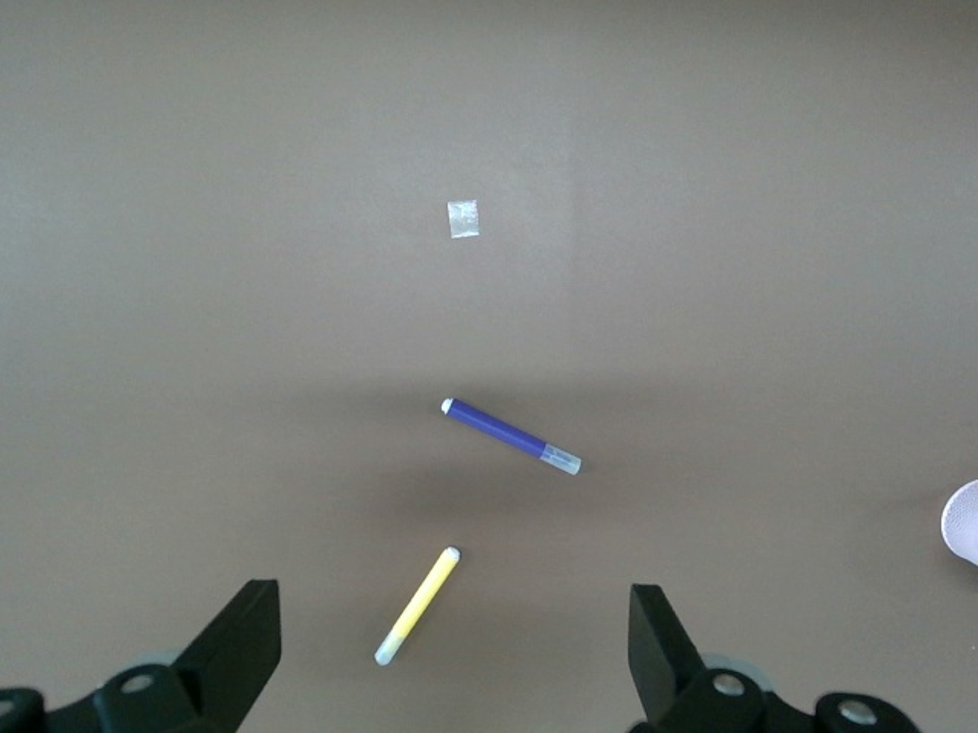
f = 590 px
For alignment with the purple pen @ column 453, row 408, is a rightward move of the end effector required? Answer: no
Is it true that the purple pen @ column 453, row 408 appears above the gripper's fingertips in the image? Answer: yes
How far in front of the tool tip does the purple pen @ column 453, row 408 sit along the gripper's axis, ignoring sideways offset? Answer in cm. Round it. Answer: 36 cm
